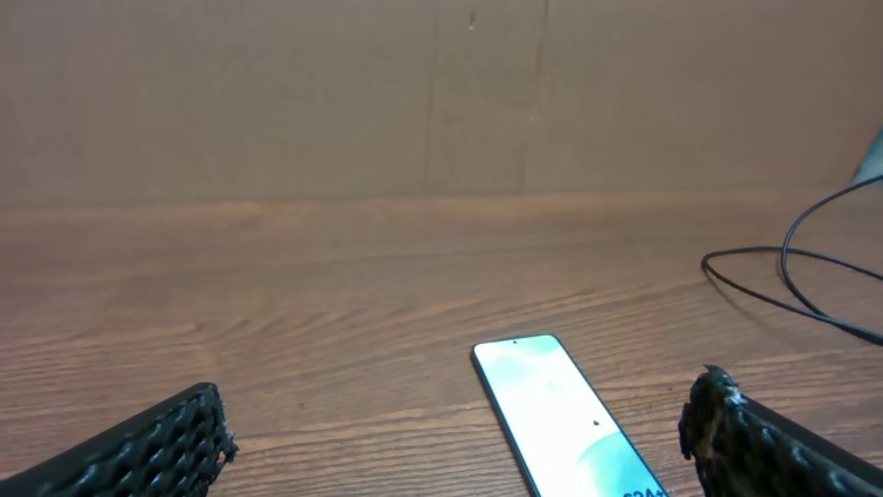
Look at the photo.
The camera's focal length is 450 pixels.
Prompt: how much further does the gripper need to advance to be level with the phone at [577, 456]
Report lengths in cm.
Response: about 12.4cm

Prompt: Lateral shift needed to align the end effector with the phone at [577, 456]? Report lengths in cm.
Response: right by 8.5cm

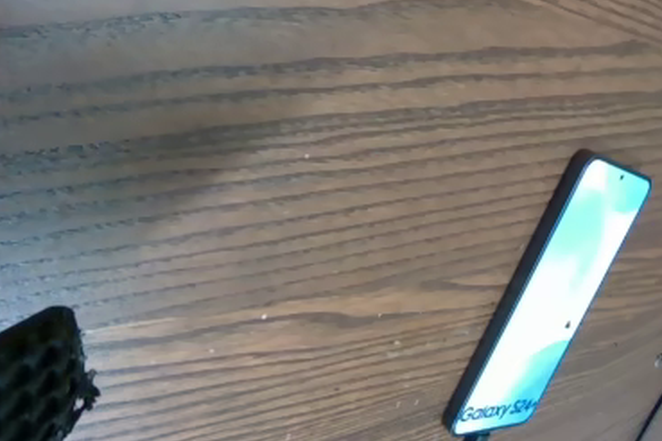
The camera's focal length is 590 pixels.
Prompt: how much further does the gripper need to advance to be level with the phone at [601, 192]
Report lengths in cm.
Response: about 17.1cm

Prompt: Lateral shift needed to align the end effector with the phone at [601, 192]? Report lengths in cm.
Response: right by 11.3cm

